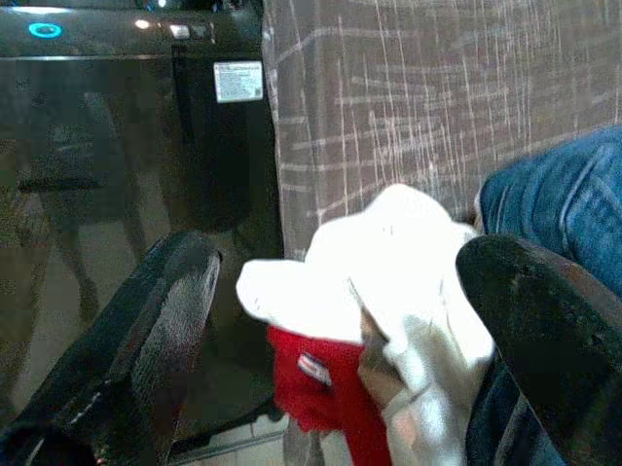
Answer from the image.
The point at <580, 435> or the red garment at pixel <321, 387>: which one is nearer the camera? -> The point at <580, 435>
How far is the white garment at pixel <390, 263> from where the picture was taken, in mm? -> About 230 millimetres
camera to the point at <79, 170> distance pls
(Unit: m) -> About 0.486 metres
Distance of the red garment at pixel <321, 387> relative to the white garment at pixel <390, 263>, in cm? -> About 8.4 centimetres
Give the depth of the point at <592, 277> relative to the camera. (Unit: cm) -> About 7.3 centimetres
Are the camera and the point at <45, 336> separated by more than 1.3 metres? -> No
